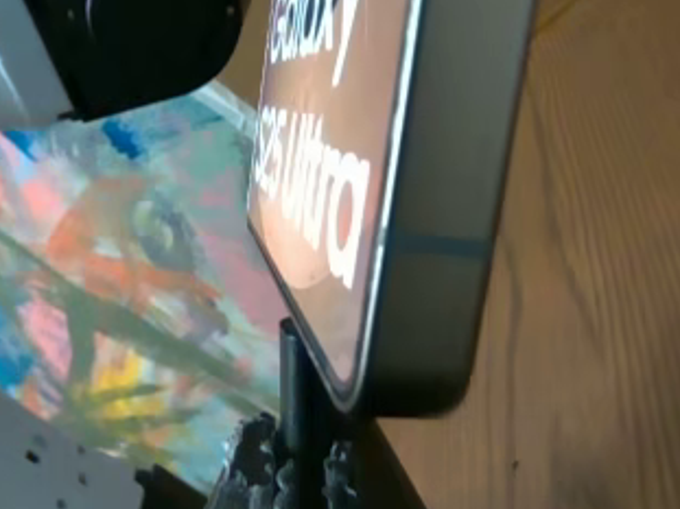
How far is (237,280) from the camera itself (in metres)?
1.066

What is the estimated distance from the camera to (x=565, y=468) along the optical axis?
0.398 metres

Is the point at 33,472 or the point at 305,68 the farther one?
the point at 33,472

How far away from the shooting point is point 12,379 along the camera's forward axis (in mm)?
1294

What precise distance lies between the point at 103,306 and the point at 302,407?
112.0 centimetres

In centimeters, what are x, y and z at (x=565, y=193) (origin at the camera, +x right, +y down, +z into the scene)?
(16.8, -4.7, 54.5)

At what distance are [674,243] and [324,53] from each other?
409mm

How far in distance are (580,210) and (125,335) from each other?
861 mm

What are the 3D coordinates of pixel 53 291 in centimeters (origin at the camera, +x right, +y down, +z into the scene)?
(-46.7, 6.0, 113.1)

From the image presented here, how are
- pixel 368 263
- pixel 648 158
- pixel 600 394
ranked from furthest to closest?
pixel 648 158 > pixel 600 394 > pixel 368 263

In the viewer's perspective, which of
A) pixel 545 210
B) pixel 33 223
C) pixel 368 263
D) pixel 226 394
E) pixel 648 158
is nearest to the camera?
pixel 368 263

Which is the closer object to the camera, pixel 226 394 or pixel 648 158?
pixel 648 158

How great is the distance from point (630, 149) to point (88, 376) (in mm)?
1039

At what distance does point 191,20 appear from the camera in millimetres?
211

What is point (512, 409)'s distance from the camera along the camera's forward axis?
45.7 centimetres

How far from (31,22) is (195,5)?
5.1cm

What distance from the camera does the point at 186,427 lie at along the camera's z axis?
4.314ft

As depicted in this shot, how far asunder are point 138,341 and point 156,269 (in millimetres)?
175

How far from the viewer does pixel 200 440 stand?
4.370 feet

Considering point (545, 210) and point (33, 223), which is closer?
point (545, 210)

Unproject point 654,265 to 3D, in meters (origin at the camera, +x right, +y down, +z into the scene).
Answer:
(0.184, 0.006, 0.432)

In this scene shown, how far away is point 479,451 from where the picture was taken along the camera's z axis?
0.459m

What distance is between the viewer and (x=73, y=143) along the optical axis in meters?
0.941
